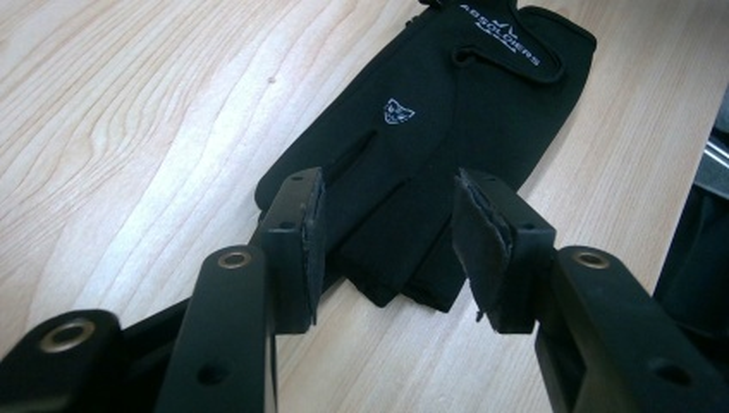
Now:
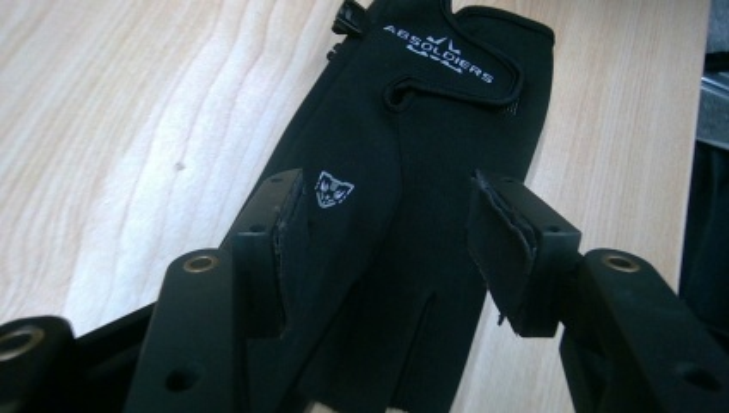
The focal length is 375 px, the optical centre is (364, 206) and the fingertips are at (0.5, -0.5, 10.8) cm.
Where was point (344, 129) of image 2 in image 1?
[415, 71]
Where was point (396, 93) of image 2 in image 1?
[460, 54]
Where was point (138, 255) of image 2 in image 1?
[226, 138]
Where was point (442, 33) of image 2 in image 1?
[506, 20]
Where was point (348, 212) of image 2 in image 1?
[406, 131]
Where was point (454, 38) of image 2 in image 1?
[514, 26]
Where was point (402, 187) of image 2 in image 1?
[450, 126]
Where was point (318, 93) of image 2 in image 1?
[399, 43]
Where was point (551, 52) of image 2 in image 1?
[591, 56]
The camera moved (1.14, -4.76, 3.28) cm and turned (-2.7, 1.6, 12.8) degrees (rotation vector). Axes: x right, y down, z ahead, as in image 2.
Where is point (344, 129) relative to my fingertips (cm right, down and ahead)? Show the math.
Match in image 1: (415, 71)
Lens distortion: small
Without the rotation = (415, 71) rotated by (2.7, -1.6, -12.8) degrees = (372, 44)
Parallax in y = 44 − 129 = -85 px
Pixels from centre = 44 − 206 = -162 px
Depth = (focal length × move down − pixels from centre × move ahead) ÷ parallax = (375 × (-4.76) − (-162) × 3.28) ÷ (-85) = (-1785 − (-531.36)) ÷ (-85) = -1253.64 ÷ (-85) = 14.7 cm
Right of the camera = (x − centre x) × depth ÷ focal length = (344 − 364) × 14.7 ÷ 375 = -0.8 cm
Down from the camera = (y − centre y) × depth ÷ focal length = (129 − 206) × 14.7 ÷ 375 = -3.0 cm
Offset = (right, down, depth) − fingertips = (-0.8, -3.0, 14.7) − (0.5, -0.5, 10.8) = (-1.3, -2.5, 3.9) cm
Between the fingers? no
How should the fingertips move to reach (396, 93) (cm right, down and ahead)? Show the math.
Match in image 1: (460, 54)
Lens distortion: small
Without the rotation = (460, 54) rotated by (2.7, -1.6, -12.8) degrees = (412, 17)
Parallax in y = 17 − 93 = -76 px
Pixels from centre = 17 − 206 = -189 px
Depth = (focal length × move down − pixels from centre × move ahead) ÷ parallax = (375 × (-4.76) − (-189) × 3.28) ÷ (-76) = (-1785 − (-619.92)) ÷ (-76) = -1165.08 ÷ (-76) = 15.3 cm
Right of the camera = (x − centre x) × depth ÷ focal length = (396 − 364) × 15.3 ÷ 375 = 1.3 cm
Down from the camera = (y − centre y) × depth ÷ focal length = (93 − 206) × 15.3 ÷ 375 = -4.6 cm
Offset = (right, down, depth) − fingertips = (1.3, -4.6, 15.3) − (0.5, -0.5, 10.8) = (0.8, -4.1, 4.5) cm
Between the fingers? no
